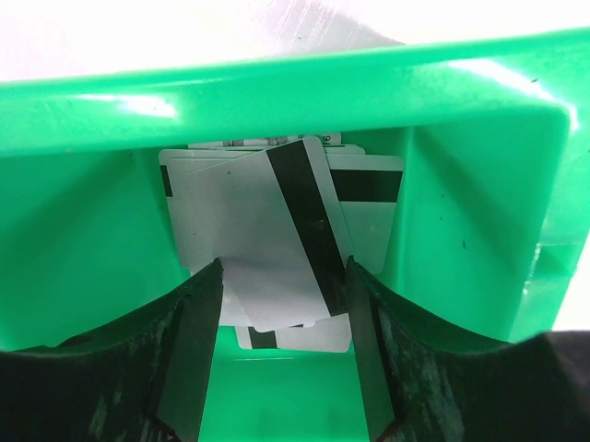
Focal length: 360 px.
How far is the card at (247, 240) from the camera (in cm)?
14.4
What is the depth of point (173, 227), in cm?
14.2
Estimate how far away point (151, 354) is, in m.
0.08
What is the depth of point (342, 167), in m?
0.13
